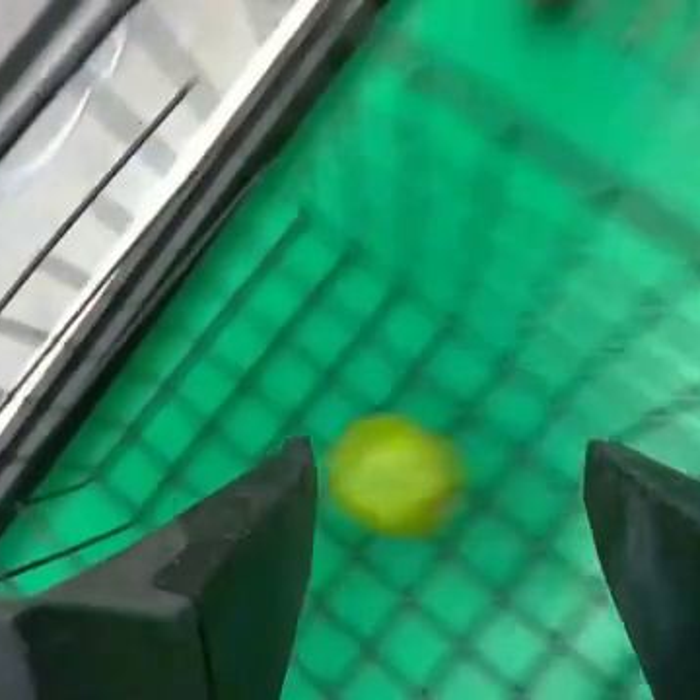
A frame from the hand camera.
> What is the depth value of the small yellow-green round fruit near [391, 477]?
210 mm
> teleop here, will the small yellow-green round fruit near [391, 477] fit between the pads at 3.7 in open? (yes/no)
yes
